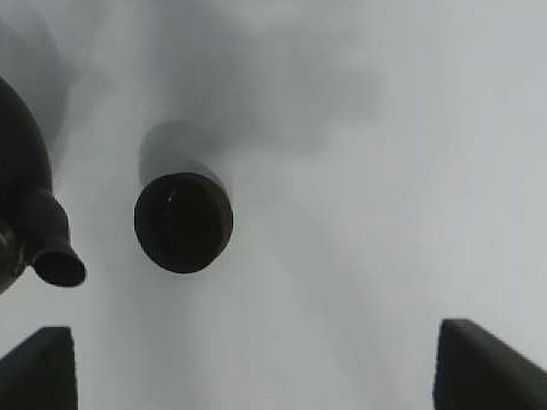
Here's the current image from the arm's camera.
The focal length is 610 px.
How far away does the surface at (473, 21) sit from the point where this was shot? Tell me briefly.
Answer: Roughly 27.1 cm from the viewpoint.
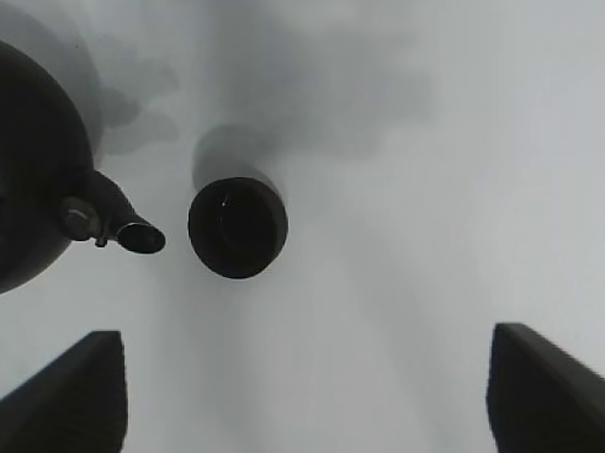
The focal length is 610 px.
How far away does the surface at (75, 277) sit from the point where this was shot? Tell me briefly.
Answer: Roughly 36.7 cm from the viewpoint.
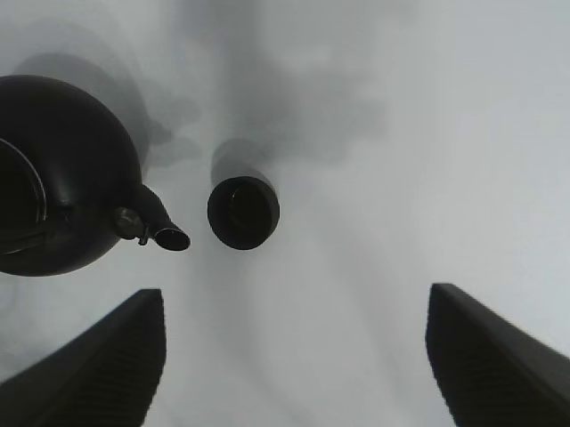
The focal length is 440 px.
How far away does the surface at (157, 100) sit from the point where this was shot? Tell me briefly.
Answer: Roughly 33.5 cm from the viewpoint.
